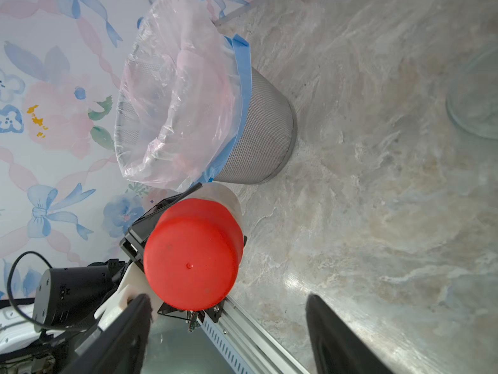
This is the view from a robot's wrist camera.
- Sighting down the gripper, is the red lid within 0.01 m of that line?
- Nope.
- If I'm looking through this camera, how far away is the red lid? No need to be exact. Answer in a sentence.
- It's 0.13 m away.
